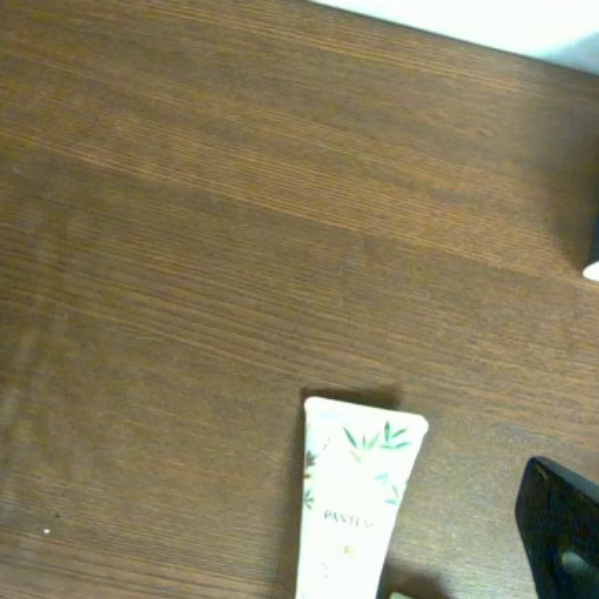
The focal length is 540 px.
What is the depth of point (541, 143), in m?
0.372
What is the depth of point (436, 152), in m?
0.370
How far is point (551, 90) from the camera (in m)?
0.374
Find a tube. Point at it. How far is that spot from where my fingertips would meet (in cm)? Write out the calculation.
Where the fingertips would meet: at (251, 492), depth ≈ 9.5 cm
Tube: at (363, 440), depth ≈ 33.4 cm
Ahead = object depth - fingertip depth = 33.4 - 9.5 = 23.9 cm
Right of the fingertips ≈ 6.7 cm
Down from the fingertips ≈ 5.2 cm
Straight-line distance = √(ahead² + right² + down²) = √(23.9² + 6.7² + 5.2²) = 25.4 cm
